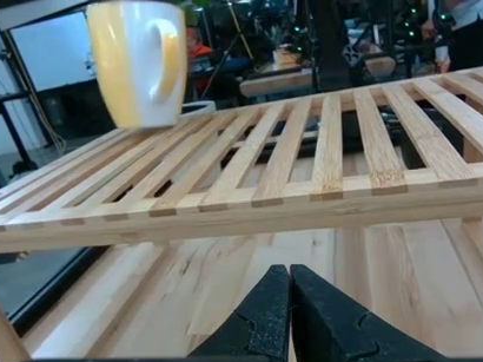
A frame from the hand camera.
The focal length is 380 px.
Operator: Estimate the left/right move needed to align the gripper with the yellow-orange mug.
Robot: For the yellow-orange mug: 11.2 centimeters left.
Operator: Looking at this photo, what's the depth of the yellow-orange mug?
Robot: Maybe 33.2 centimeters.
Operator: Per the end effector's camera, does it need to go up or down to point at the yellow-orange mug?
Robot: Move up in the image.
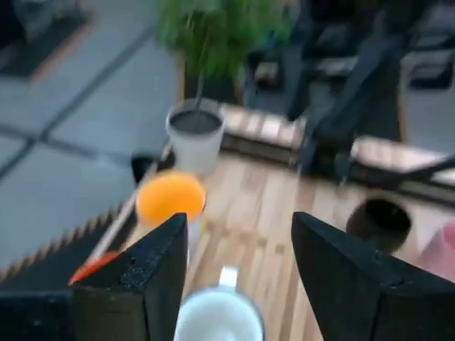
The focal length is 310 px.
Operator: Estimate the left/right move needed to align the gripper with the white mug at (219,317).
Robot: For the white mug at (219,317): 0.4 centimeters left.
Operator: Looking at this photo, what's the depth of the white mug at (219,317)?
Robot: Maybe 27.8 centimeters.
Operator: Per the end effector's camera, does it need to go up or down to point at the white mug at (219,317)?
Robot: Move down in the image.
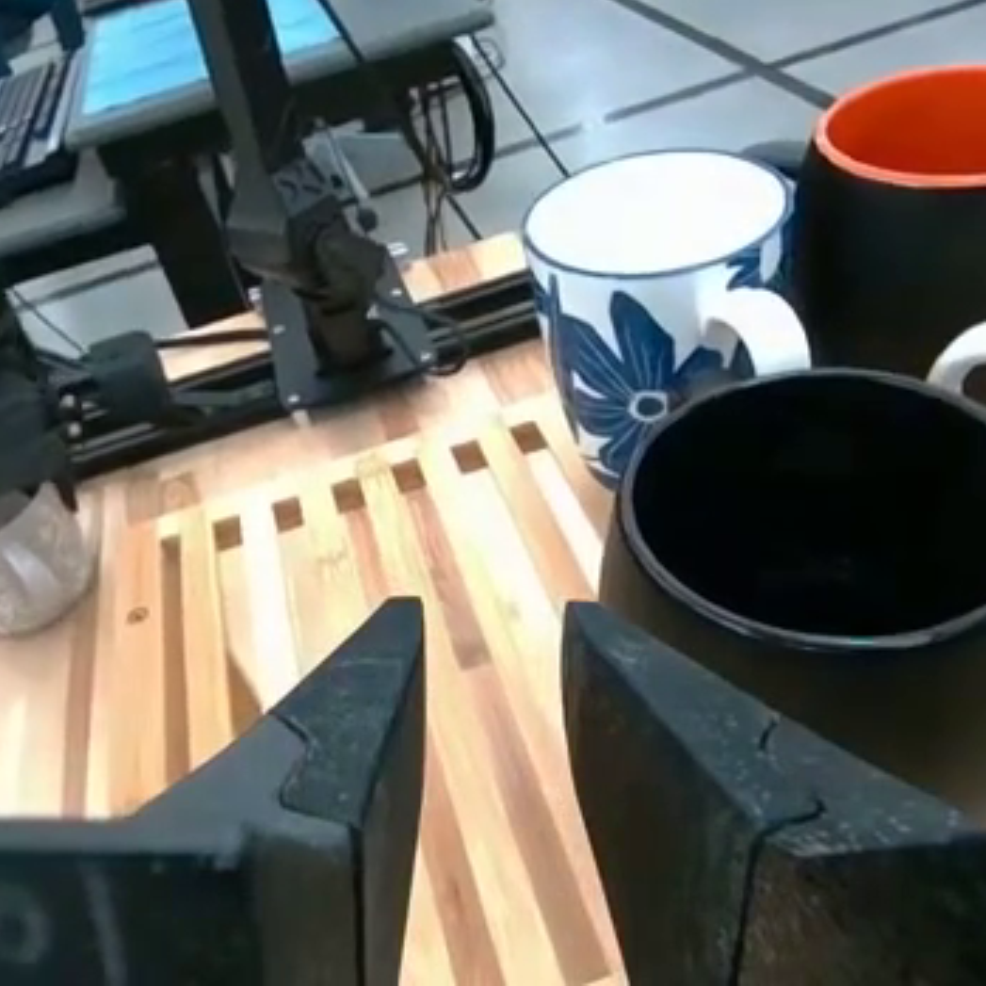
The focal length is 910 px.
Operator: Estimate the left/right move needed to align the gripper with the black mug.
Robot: For the black mug: 10.9 centimeters right.
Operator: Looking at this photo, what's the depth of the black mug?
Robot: Maybe 25.1 centimeters.
